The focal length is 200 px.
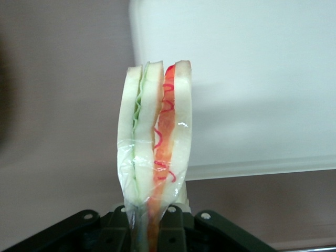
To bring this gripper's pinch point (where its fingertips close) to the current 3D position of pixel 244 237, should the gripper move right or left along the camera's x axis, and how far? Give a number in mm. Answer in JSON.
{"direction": "right", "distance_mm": 46}

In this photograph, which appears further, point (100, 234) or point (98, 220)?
point (98, 220)

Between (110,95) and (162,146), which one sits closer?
(162,146)

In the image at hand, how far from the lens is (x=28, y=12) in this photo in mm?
256

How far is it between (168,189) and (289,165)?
0.878 feet

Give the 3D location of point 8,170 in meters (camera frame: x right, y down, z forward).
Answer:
(-0.252, 0.065, 0.317)

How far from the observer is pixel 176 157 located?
0.12 metres

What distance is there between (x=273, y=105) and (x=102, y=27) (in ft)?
0.83

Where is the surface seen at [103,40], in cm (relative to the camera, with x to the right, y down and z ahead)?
(-8.6, -11.5, 26.4)

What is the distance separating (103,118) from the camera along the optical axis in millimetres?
293

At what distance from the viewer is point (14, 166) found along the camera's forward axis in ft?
1.03

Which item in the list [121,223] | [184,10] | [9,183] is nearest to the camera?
[121,223]

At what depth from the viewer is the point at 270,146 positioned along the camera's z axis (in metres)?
0.30

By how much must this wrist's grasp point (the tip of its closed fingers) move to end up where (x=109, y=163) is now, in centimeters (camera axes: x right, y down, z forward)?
(-8.0, 0.1, 14.9)

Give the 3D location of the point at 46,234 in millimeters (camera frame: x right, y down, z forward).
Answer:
(-58, 50, 96)

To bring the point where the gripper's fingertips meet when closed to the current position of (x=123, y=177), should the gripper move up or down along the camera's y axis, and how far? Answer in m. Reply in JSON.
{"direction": "up", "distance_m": 0.024}

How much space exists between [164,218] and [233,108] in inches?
8.40

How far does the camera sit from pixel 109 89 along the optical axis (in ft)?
0.93

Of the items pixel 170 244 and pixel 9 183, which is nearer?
pixel 170 244

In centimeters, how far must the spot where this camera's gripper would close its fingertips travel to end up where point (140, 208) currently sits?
5.0

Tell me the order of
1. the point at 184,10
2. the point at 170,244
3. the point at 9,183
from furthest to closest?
1. the point at 9,183
2. the point at 184,10
3. the point at 170,244

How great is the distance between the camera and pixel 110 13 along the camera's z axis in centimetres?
25.5

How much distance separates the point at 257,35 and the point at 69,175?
0.34m

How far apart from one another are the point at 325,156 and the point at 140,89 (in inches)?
12.39

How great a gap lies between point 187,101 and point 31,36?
0.847ft

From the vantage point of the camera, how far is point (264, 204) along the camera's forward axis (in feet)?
1.08

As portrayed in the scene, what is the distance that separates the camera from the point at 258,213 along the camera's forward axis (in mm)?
336
